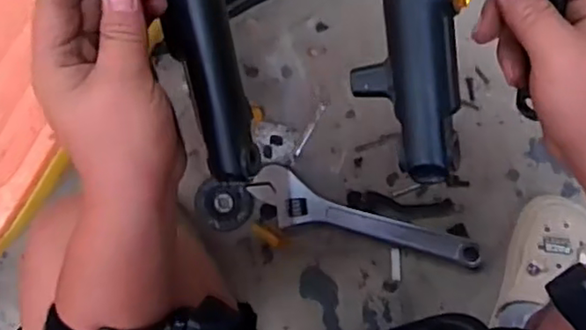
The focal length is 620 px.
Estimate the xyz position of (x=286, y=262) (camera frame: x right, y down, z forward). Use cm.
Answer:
(-1.0, 14.9, 94.4)

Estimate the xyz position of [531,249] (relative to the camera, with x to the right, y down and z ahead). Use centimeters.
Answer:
(32.7, 11.6, 85.3)

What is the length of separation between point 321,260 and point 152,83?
0.645 m

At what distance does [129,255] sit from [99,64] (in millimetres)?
113

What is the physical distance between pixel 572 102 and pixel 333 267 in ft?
2.086

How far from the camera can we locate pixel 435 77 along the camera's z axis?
32.1cm

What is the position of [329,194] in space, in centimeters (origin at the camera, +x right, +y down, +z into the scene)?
(5.5, 4.6, 94.4)

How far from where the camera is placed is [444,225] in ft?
3.006

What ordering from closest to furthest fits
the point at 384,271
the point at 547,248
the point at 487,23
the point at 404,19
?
the point at 404,19 → the point at 487,23 → the point at 547,248 → the point at 384,271

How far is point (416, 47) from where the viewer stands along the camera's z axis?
1.052 ft

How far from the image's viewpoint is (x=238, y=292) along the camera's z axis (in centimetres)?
93.3

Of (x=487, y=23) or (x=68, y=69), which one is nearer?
(x=68, y=69)

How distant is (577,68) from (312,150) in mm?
636

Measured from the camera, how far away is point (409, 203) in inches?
36.67

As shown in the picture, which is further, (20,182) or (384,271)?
(384,271)

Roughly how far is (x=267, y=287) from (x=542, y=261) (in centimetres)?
39.0

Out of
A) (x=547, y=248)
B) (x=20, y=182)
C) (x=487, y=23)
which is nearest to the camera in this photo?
(x=487, y=23)

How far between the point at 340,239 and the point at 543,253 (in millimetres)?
282

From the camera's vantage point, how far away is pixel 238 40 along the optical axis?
3.173 ft

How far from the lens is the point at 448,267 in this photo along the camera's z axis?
0.923 m

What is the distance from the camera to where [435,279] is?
3.044 ft

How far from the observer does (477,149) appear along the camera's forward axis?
3.007 ft
